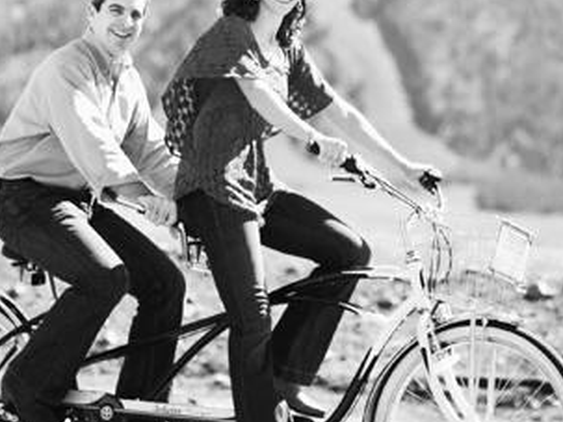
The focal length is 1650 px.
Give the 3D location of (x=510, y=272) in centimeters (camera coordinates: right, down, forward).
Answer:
(72, 19, 525)

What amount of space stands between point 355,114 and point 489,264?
0.80 meters

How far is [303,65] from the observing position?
5644 mm

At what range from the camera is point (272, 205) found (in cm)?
560

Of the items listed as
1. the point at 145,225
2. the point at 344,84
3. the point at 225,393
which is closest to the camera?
the point at 225,393

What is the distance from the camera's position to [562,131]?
243ft

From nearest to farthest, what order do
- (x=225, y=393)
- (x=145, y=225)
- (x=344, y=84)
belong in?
1. (x=225, y=393)
2. (x=145, y=225)
3. (x=344, y=84)

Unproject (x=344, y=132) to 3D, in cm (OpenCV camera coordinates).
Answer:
(22, -27, 571)

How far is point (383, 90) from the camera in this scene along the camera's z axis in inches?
3048

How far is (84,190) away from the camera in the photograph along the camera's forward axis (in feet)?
19.3

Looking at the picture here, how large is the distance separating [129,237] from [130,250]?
56 mm

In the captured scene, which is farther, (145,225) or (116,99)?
(145,225)

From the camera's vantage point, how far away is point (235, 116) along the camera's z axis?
5.39m

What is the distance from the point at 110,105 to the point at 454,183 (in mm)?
58105

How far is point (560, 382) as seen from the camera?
5.24 m

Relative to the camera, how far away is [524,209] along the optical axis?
58934 mm

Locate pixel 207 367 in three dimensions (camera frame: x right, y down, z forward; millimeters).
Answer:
(-429, 898, 9587)

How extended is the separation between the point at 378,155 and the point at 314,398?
12.1 ft

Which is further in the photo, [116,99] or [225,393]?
[225,393]

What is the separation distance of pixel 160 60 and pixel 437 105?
16.0 m

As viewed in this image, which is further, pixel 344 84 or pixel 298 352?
pixel 344 84

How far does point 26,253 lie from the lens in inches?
227

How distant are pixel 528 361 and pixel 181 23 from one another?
65015 millimetres
